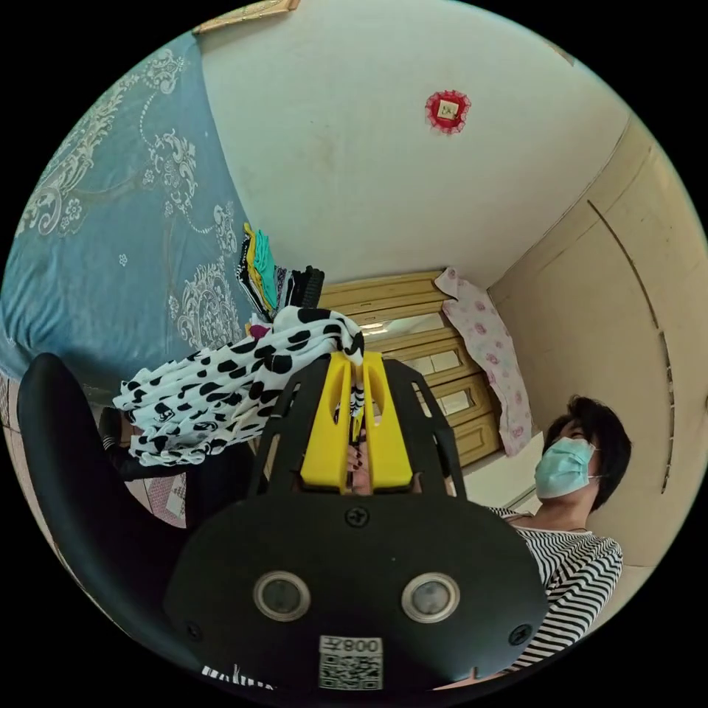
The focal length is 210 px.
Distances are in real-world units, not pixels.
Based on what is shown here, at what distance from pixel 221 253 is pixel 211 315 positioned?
367 millimetres

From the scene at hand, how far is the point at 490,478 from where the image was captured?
1.811 metres

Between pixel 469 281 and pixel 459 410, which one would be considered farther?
pixel 469 281

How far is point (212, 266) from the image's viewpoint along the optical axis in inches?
27.45

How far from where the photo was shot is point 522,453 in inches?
74.73

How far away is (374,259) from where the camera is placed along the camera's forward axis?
6.608ft

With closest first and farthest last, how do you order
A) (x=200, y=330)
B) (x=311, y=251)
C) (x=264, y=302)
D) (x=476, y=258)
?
(x=200, y=330), (x=264, y=302), (x=311, y=251), (x=476, y=258)

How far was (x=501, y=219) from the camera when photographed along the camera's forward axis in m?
1.580

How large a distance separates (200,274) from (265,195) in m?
0.922

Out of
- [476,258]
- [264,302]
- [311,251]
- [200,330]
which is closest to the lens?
[200,330]

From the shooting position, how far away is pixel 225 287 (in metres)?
0.815

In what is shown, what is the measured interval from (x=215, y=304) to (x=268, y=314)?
714mm

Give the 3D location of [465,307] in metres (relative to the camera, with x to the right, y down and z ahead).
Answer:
(1.310, -0.651, 2.274)

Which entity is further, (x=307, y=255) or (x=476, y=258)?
(x=476, y=258)

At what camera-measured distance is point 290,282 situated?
5.170 feet

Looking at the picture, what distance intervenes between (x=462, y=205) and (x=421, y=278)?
1.010m

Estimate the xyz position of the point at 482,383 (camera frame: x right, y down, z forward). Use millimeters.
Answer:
(1395, 242, 2069)

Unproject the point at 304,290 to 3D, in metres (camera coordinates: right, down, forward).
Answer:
(-0.409, -0.563, 1.557)

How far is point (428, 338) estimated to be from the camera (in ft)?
7.039

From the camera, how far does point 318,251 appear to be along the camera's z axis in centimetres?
174.4

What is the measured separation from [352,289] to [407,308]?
648 mm

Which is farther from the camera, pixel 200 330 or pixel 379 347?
pixel 379 347

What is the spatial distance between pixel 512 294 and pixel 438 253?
138.6cm
